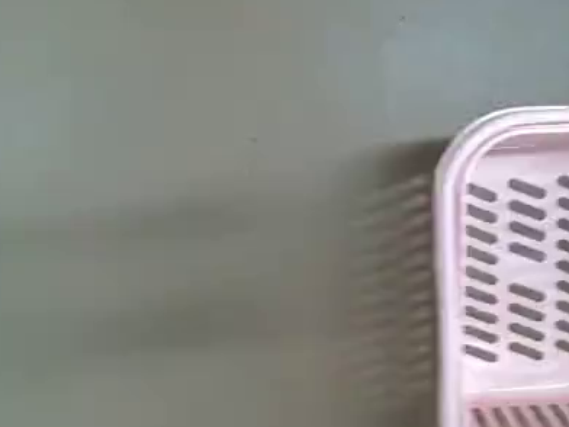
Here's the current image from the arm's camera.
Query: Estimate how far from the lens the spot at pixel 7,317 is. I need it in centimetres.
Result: I'd estimate 52.4 centimetres.
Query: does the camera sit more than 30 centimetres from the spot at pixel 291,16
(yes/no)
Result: Yes
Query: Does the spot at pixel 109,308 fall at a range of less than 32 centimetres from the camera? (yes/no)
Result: No
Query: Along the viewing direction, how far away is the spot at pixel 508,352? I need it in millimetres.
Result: Approximately 492 millimetres.
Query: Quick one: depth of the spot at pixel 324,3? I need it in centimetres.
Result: That's 46.2 centimetres.
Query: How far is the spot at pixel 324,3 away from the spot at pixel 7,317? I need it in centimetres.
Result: ~39.7 centimetres
